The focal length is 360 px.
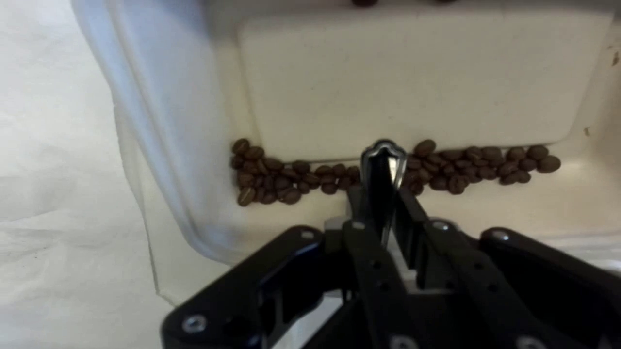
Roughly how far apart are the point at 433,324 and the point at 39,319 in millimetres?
277

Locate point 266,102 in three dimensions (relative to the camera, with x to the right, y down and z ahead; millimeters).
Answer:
(-23, -36, 175)

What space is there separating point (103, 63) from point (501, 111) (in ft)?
0.57

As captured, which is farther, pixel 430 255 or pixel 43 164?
pixel 43 164

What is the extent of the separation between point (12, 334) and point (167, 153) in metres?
0.22

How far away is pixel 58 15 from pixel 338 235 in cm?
17.7

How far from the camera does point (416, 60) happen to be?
162mm

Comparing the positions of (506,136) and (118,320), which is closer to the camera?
(506,136)

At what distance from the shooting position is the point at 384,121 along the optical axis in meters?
0.18

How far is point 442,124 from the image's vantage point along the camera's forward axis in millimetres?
182

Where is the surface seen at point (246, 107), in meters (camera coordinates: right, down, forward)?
(-0.033, -0.034, 0.178)

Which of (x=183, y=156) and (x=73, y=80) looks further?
(x=73, y=80)

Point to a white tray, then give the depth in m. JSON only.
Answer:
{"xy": [412, 83], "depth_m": 0.168}

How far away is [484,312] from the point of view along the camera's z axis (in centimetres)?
7.8

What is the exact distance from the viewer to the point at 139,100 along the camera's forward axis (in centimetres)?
13.2

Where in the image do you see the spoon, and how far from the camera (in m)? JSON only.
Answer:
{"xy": [395, 168], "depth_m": 0.156}

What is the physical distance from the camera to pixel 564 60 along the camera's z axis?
0.16 m

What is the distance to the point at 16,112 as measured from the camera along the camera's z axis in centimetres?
19.4

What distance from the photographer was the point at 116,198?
21.0 cm
